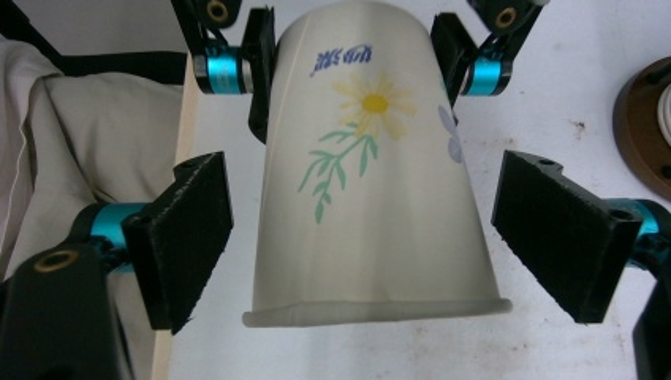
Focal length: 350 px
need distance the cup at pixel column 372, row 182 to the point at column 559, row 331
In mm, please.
Around 199mm
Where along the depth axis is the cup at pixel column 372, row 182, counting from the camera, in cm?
Around 6.7cm
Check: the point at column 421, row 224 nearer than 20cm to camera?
Yes
